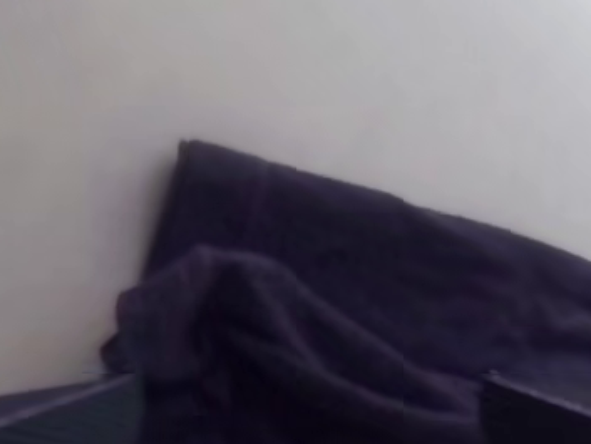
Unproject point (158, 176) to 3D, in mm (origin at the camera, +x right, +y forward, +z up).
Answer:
(-46, 191, 15)

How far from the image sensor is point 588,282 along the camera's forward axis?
297 millimetres

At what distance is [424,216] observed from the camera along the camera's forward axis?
0.239 meters

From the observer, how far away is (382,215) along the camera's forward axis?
0.228 m

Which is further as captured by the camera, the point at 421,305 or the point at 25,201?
the point at 421,305

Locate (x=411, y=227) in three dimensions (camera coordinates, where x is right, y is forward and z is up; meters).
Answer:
(0.048, 0.235, -0.002)

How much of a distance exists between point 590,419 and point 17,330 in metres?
0.157

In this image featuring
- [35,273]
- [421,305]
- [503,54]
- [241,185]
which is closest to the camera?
[35,273]

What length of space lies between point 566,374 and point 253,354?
0.185 m

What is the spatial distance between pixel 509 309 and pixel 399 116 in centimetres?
10.6

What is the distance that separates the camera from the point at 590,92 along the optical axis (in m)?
0.339

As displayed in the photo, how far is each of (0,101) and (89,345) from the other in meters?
0.084

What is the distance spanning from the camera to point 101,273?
0.178m

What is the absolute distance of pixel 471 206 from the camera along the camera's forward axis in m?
0.265

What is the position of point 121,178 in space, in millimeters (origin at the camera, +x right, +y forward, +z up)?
(-58, 185, 15)

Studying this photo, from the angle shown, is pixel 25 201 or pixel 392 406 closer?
pixel 25 201

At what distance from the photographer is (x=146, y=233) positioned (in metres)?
0.187

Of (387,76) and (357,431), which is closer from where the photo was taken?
(357,431)

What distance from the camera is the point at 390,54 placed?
25.1cm

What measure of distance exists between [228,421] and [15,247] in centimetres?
9.1

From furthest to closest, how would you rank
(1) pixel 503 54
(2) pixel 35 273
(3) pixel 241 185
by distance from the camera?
1. (1) pixel 503 54
2. (3) pixel 241 185
3. (2) pixel 35 273

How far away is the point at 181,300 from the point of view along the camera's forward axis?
0.599ft

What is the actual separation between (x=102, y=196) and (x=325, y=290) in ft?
0.285
